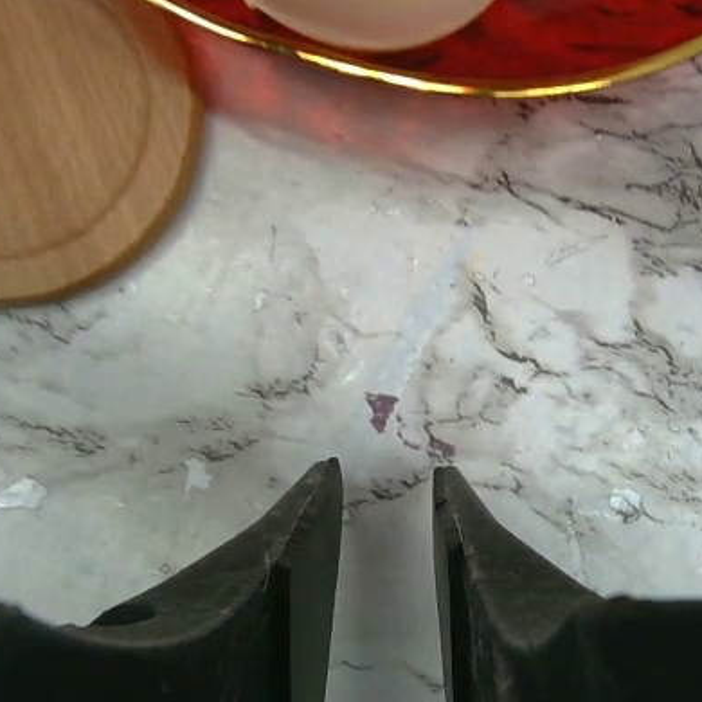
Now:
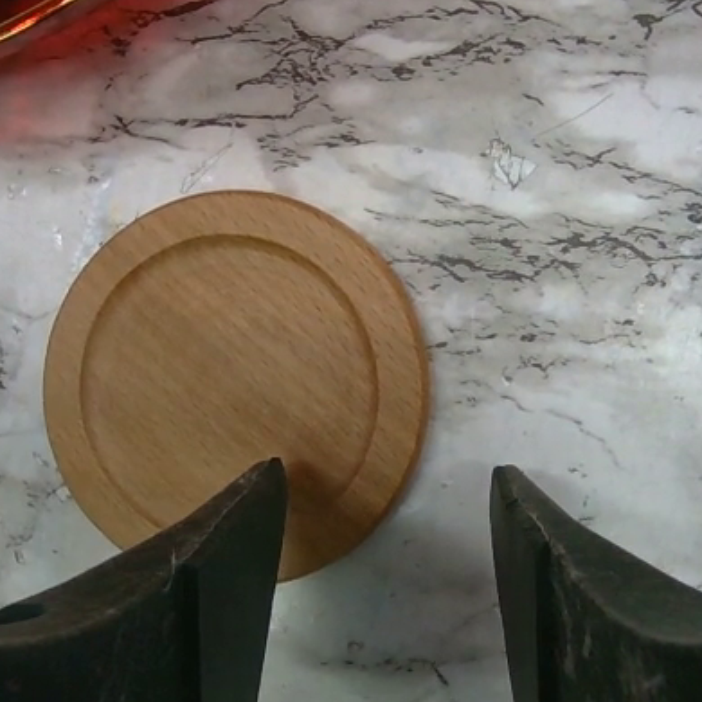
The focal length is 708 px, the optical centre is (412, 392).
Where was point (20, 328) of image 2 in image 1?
[344, 340]
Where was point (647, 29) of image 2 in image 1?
out of view
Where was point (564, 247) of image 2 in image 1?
out of view
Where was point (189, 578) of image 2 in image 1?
on the gripper
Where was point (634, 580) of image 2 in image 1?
on the gripper
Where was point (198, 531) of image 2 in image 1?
on the gripper
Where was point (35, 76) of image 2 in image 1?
[432, 107]
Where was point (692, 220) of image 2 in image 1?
out of view
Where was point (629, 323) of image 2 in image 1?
out of view
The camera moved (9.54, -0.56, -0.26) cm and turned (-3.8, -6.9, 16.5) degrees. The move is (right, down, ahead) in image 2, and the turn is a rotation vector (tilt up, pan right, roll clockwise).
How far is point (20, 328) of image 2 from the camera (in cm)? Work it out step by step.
In image 1: (344, 340)
Lens distortion: small
Corrected for the turn = (344, 340) rotated by (3.8, 6.9, -16.5) degrees = (409, 303)
Disparity in x = 409 - 20 = 389 px
Pixels from centre = 409 - 412 = -3 px
Depth = (focal length * move right - pixels from centre * move ahead) / disparity = (708 * 9.54 - (-3) * (-0.26)) / 389 = (6754.32 - 0.78) / 389 = 6753.54 / 389 = 17.4 cm
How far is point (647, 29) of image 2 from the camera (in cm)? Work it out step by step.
In image 1: out of view, so can't triangulate
Estimated depth ≈ 15.4 cm
